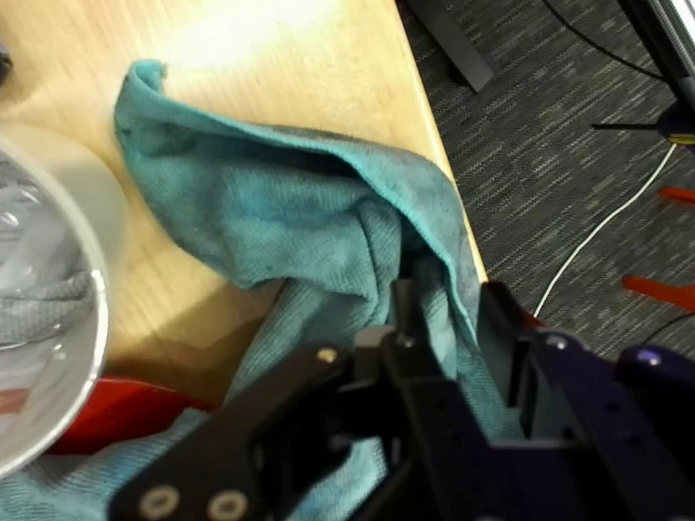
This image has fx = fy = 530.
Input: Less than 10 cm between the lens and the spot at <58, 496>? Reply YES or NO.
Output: NO.
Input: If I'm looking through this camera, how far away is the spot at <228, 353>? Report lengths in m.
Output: 0.271
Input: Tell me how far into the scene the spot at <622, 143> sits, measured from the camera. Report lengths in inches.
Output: 57.9
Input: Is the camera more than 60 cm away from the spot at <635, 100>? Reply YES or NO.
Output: YES.
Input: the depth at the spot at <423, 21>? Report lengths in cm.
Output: 121.3
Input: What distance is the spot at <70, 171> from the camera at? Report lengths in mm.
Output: 154
